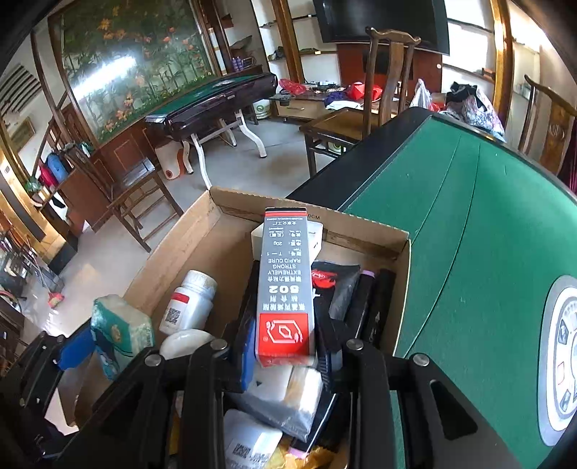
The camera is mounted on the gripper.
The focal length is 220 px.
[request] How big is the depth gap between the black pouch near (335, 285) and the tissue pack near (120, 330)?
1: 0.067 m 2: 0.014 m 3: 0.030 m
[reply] 1
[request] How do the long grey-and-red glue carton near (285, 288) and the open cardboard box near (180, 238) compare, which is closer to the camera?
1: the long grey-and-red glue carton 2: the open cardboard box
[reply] 1
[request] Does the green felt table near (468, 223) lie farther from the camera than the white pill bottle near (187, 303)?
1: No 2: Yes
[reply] 2
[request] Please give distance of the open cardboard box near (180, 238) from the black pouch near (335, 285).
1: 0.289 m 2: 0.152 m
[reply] 2
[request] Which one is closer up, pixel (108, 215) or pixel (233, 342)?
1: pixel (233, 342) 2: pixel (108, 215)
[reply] 1
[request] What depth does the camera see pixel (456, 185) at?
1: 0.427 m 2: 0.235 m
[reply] 2
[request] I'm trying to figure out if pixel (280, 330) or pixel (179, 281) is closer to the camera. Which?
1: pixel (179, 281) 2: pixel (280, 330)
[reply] 2
